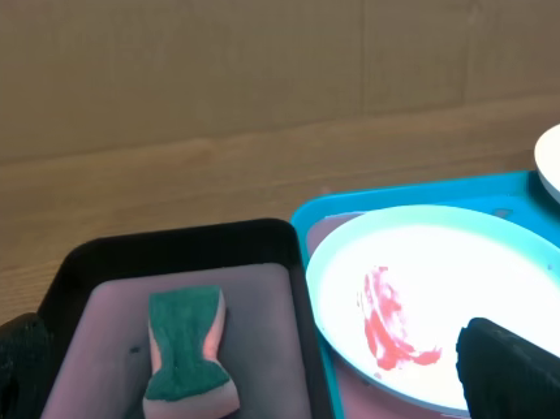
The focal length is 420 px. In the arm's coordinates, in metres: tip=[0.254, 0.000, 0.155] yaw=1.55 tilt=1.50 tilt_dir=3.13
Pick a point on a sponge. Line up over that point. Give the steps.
Sponge: at (190, 392)
Where the gripper would land: below the image
Offset right in the image ≈ -0.051 m
Offset up in the image ≈ 0.081 m
Image right, in the arm's axes = (cos(yaw), sin(yaw)) = (cos(1.55), sin(1.55)) = (0.021, 1.000)
Image up, in the arm's axes = (-sin(yaw), cos(yaw)) = (-1.000, 0.021)
Move = offset right · image right + offset up · image up = -0.051 · (0.021, 1.000) + 0.081 · (-1.000, 0.021) = (-0.082, -0.049) m
Goal = tip + move = (0.254, 0.000) + (-0.082, -0.049) = (0.172, -0.049) m
Length of the move = √((-0.082)² + (-0.049)²) = 0.096 m
Lined up to begin with (within 0.02 m)? 0.096 ≥ 0.02, so no
